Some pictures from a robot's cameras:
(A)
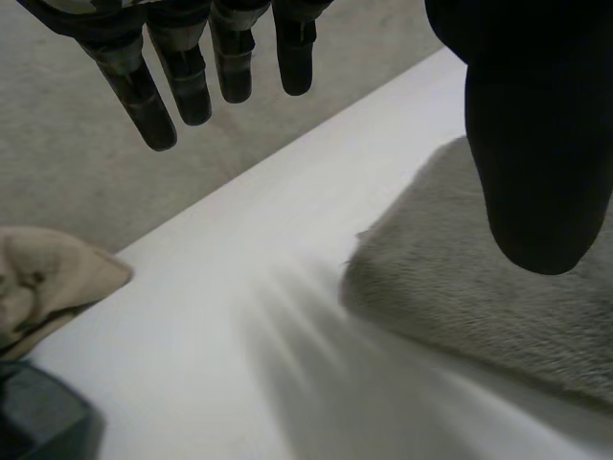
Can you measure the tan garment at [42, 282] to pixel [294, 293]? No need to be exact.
39 cm.
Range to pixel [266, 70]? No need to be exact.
67 cm.
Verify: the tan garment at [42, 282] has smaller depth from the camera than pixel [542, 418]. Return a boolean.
False
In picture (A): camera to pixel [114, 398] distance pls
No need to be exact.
31 cm.
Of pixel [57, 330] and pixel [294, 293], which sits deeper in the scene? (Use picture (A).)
Pixel [57, 330].
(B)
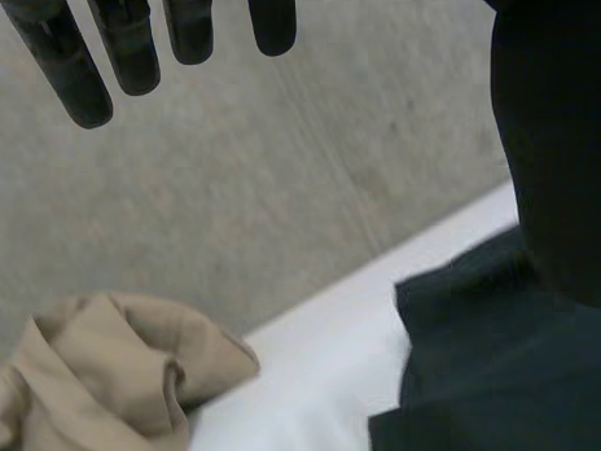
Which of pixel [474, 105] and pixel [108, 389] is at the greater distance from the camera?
Pixel [474, 105].
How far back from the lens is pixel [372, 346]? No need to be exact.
45 cm.
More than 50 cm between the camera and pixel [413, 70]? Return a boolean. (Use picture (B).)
True
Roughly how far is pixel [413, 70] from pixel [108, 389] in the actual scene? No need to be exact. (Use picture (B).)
56 cm.
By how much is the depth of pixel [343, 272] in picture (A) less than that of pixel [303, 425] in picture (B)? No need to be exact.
7 cm.
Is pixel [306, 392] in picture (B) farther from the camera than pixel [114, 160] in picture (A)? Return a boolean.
False
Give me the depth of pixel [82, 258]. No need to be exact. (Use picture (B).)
65 cm.
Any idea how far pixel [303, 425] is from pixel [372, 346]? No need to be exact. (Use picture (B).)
10 cm.
